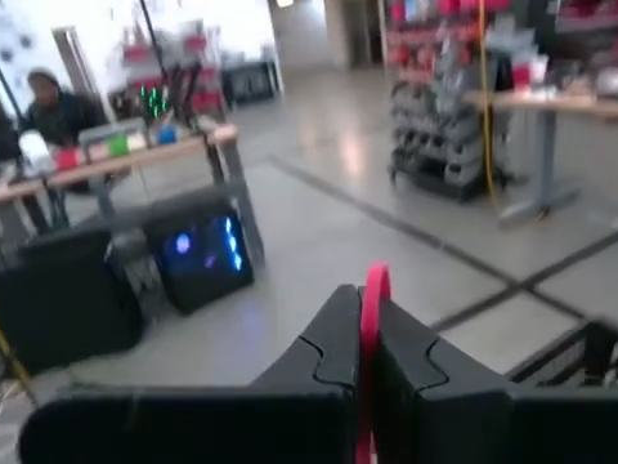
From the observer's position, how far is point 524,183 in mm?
3002

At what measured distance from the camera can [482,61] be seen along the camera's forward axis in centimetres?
225.6

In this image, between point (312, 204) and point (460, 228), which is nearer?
point (460, 228)

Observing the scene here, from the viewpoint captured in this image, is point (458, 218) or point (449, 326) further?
point (458, 218)

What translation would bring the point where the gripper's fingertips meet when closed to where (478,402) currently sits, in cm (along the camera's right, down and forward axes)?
(0.4, -0.3, -6.8)

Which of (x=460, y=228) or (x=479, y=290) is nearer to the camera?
(x=479, y=290)

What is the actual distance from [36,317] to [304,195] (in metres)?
2.22

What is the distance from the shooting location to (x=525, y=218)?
8.484 feet

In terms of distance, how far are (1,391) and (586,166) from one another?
3.98 meters

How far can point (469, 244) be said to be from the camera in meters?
2.43

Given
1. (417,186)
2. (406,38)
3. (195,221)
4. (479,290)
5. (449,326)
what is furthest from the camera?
(417,186)

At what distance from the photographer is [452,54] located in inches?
101.21

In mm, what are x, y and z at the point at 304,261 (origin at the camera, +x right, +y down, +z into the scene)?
(-26, 180, 2598)

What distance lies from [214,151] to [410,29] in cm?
167.2

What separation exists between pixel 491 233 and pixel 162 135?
198.5 centimetres

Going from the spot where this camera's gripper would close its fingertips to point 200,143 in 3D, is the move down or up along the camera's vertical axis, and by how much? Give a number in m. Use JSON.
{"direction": "up", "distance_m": 0.499}

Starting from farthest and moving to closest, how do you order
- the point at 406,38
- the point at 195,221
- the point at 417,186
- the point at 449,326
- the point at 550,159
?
the point at 417,186
the point at 406,38
the point at 550,159
the point at 195,221
the point at 449,326

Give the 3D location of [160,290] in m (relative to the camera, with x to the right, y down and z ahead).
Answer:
(-0.841, 0.332, 2.376)

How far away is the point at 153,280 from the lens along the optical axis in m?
2.36

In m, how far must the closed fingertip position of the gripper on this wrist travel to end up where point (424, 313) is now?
1.94

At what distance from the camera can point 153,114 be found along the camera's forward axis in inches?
99.24

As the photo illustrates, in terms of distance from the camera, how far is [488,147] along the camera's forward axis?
2.63m

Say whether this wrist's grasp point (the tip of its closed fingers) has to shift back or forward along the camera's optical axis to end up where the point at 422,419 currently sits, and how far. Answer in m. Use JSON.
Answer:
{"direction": "back", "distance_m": 0.054}

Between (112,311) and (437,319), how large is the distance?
1.51 meters

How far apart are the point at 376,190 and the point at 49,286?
242.3cm

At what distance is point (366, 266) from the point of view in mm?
2407

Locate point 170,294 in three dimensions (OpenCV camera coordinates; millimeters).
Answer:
(-751, 339, 2280)
